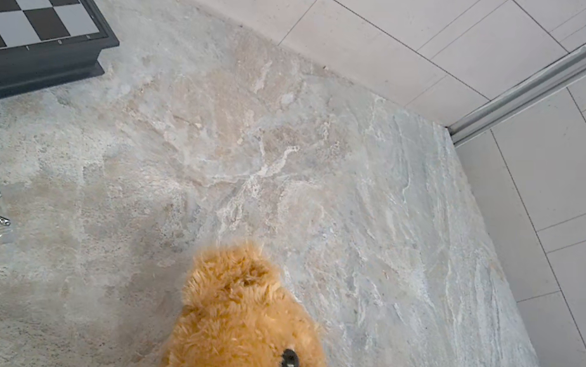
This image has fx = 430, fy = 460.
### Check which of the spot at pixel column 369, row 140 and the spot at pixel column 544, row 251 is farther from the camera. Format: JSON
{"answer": "spot at pixel column 544, row 251"}

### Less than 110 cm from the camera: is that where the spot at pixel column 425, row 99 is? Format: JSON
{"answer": true}

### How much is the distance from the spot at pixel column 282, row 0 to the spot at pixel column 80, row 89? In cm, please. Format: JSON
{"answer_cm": 33.4}

